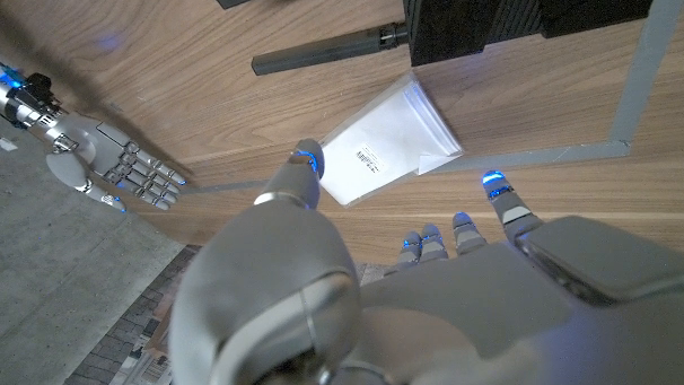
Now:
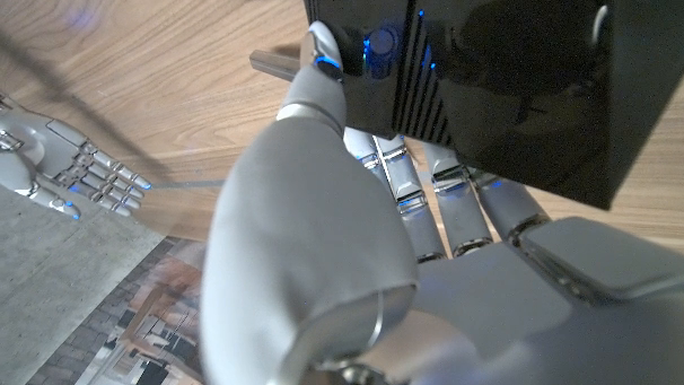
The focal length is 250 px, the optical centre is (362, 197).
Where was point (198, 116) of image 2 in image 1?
[237, 116]
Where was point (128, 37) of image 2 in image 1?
[177, 40]
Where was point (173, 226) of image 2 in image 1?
[194, 233]
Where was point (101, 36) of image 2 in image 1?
[149, 41]
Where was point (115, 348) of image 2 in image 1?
[141, 357]
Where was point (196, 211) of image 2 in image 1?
[222, 216]
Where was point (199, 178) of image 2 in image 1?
[229, 181]
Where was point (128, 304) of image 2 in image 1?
[152, 312]
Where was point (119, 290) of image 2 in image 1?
[142, 299]
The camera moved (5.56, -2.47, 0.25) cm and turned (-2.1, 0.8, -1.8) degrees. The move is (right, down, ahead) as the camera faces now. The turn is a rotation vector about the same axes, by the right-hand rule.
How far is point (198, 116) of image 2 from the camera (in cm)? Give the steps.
Same point in image 1: (237, 116)
Lens distortion: small
Without the rotation = (237, 116) rotated by (2.1, -0.8, 1.8) degrees = (234, 101)
Parallax in x = 234 - 198 = 36 px
Pixels from centre = 234 - 362 = -128 px
Depth = (focal length * move right - pixels from centre * move ahead) / parallax = (250 * 5.56 - (-128) * 0.25) / 36 = (1390 - (-32)) / 36 = 1422 / 36 = 39.5 cm
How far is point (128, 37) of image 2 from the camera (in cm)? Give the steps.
Same point in image 1: (177, 40)
Lens distortion: small, but non-square pixels can throw off triangulation
Depth ~ 32.4 cm
